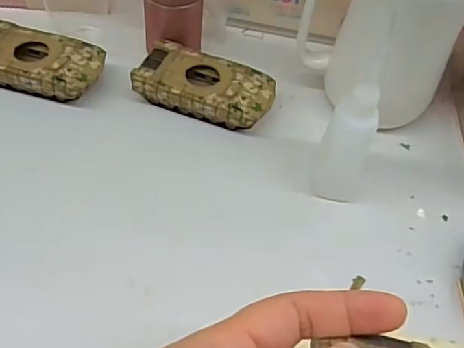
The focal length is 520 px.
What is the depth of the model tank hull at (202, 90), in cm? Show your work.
Endpoints: (135, 67), (269, 110)
Actual size ≈ 10.2 cm
Size in pixels = √((269 − 135)² + (110 − 67)²) = 141 px
Distance from the camera = focal length × actual size / size in pixels = 520 × 10.2 / 141 = 37.6 cm
